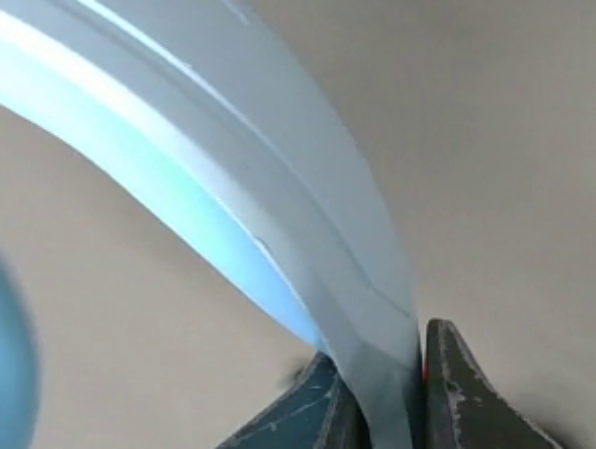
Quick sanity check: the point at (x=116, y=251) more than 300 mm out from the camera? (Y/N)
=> Y
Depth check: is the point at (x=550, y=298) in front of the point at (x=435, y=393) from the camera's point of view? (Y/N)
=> N
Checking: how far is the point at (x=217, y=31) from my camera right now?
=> approximately 106 mm
